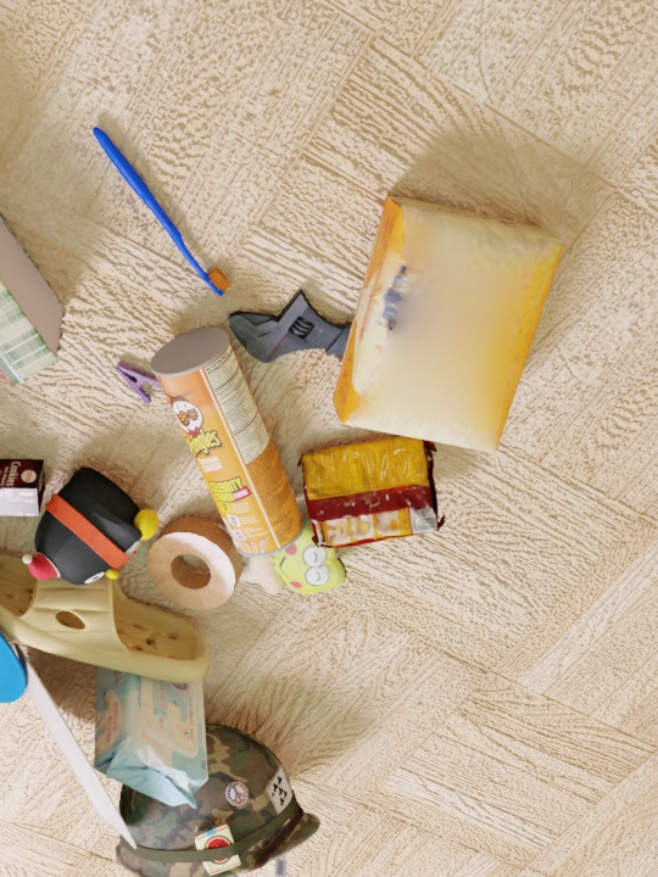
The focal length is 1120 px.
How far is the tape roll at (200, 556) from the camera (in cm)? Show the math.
Edges: (147, 562), (242, 562)
Real size parallel to the image plane: about 9.7 cm
Apparent size = 242 - 147 = 95 px
Depth = focal length * real size / apparent size = 1120 * 9.7 / 95 = 114.4 cm
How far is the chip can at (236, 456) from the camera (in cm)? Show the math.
Edges: (181, 334), (281, 549)
Real size parallel to the image plane: about 22.0 cm
Apparent size = sqrt((281 - 181)^2 + (549 - 334)^2) = 237 px
Depth = focal length * real size / apparent size = 1120 * 22.0 / 237 = 104.0 cm
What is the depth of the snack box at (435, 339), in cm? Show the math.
Edges: (475, 215), (415, 438)
Real size parallel to the image plane: about 19.8 cm
Apparent size = sqrt((475 - 415)^2 + (438 - 215)^2) = 231 px
Depth = focal length * real size / apparent size = 1120 * 19.8 / 231 = 96.0 cm
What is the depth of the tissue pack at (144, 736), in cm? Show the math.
Edges: (166, 681), (167, 805)
Real size parallel to the image plane: about 12.8 cm
Apparent size = sqrt((167 - 166)^2 + (805 - 681)^2) = 124 px
Depth = focal length * real size / apparent size = 1120 * 12.8 / 124 = 115.6 cm
